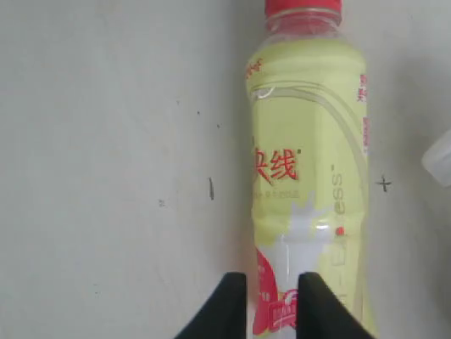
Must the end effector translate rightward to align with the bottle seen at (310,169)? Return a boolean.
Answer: true
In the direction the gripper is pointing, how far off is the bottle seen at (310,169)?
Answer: about 90 mm
